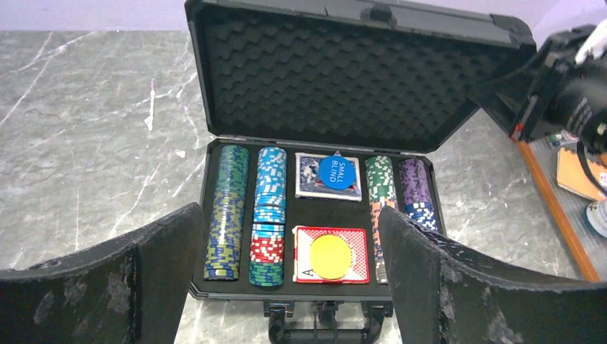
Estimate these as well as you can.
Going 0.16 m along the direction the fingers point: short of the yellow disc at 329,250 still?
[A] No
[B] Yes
A
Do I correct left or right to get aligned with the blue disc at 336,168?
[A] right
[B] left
A
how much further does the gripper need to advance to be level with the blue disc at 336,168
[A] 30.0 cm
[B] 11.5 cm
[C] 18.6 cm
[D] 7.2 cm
C
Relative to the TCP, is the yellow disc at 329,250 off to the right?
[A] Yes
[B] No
A
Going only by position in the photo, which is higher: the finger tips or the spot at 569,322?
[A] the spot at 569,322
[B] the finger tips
B
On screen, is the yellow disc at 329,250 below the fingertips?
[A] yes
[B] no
A
